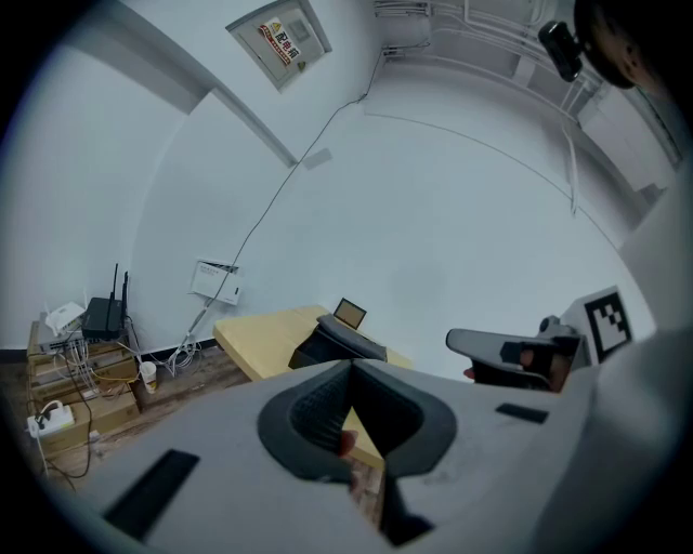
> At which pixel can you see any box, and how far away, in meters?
(336, 344), 0.456 m
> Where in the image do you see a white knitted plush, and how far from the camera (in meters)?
I don't see the white knitted plush anywhere in the frame.
